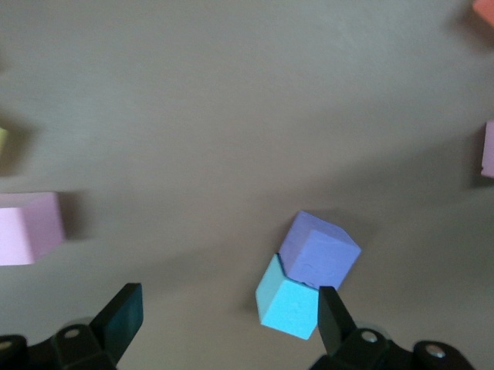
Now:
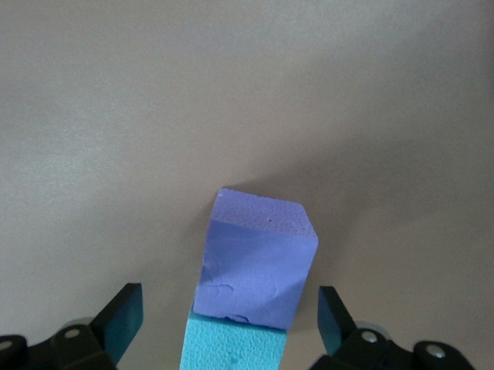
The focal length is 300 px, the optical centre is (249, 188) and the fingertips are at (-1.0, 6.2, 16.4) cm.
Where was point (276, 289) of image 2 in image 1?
[333, 272]
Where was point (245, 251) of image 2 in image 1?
[323, 249]
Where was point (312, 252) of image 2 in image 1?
[355, 255]
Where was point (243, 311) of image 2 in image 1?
[313, 281]
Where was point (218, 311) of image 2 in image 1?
[300, 278]
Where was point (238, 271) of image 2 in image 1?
[315, 258]
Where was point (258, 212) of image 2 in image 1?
[326, 229]
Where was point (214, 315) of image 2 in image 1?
[298, 280]
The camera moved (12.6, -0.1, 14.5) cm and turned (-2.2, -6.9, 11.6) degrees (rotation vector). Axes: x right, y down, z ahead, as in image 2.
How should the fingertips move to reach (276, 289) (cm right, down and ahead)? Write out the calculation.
In image 1: (333, 272)
Lens distortion: small
With the camera's turn undone = (333, 272) rotated by (2.2, 6.9, -11.6) degrees = (387, 240)
Parallax in x = 387 - 276 = 111 px
Pixels from centre = 387 - 249 = 138 px
Depth = (focal length * move right - pixels from centre * move ahead) / parallax = (300 * 12.6 - 138 * 14.5) / 111 = (3780 - 2001) / 111 = 1779 / 111 = 16.0 cm
Right of the camera = (x - centre x) * depth / focal length = (276 - 249) * 16.0 / 300 = 1.4 cm
Down from the camera = (y - centre y) * depth / focal length = (289 - 188) * 16.0 / 300 = 5.4 cm
From the fingertips = (right, down, depth) - fingertips = (1.4, 5.4, 16.0) - (-1.0, 6.2, 16.4) = (2.4, -0.8, -0.4) cm
Is that point where the fingertips would close? maybe
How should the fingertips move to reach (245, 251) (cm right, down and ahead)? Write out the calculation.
In image 1: (323, 249)
Lens distortion: small
With the camera's turn undone = (323, 249) rotated by (2.2, 6.9, -11.6) degrees = (372, 219)
Parallax in x = 372 - 245 = 127 px
Pixels from centre = 372 - 249 = 123 px
Depth = (focal length * move right - pixels from centre * move ahead) / parallax = (300 * 12.6 - 123 * 14.5) / 127 = (3780 - 1783.5) / 127 = 1996.5 / 127 = 15.7 cm
Right of the camera = (x - centre x) * depth / focal length = (245 - 249) * 15.7 / 300 = -0.2 cm
Down from the camera = (y - centre y) * depth / focal length = (251 - 188) * 15.7 / 300 = 3.3 cm
From the fingertips = (right, down, depth) - fingertips = (-0.2, 3.3, 15.7) - (-1.0, 6.2, 16.4) = (0.8, -2.9, -0.7) cm
Is that point where the fingertips would close? no
